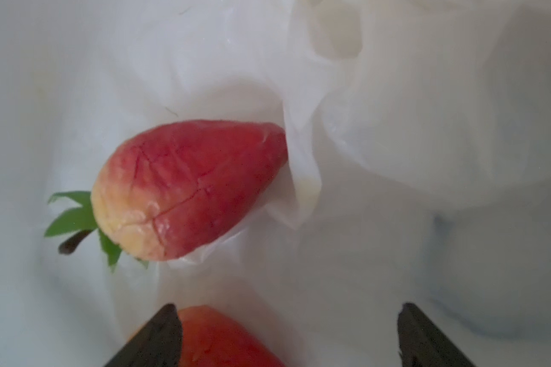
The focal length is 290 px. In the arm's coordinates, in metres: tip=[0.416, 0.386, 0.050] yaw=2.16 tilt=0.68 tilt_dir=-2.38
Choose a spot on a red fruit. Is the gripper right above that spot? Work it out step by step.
Red fruit: pixel (181, 182)
Spot straight below the gripper: (296, 293)
Gap right in the picture ~ -0.033 m
Gap up in the picture ~ 0.042 m
Picture right, in the arm's axes = (cos(yaw), sin(yaw)) = (cos(2.16), sin(2.16)) = (-0.556, 0.831)
Picture up, in the arm's axes = (-sin(yaw), cos(yaw)) = (-0.831, -0.556)
Move = gap right * picture right + gap up * picture up = -0.033 * (-0.556, 0.831) + 0.042 * (-0.831, -0.556) = (-0.017, -0.051) m
Goal = tip + move = (0.416, 0.386) + (-0.017, -0.051) = (0.399, 0.335) m
Distance to move = sqrt((-0.017)**2 + (-0.051)**2) = 0.054 m
Lined up (within 0.02 m)? 0.054 >= 0.02, so no
